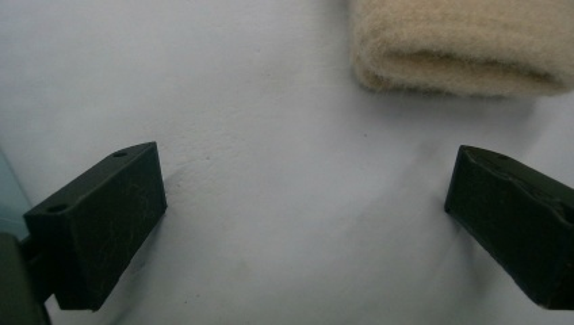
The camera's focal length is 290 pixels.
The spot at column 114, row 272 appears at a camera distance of 6.6 cm.
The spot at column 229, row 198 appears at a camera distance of 9.7 cm.
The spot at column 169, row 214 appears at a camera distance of 9.4 cm.
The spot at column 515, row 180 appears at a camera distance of 6.3 cm.
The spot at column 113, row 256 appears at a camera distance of 6.6 cm.
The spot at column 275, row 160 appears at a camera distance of 10.3 cm.
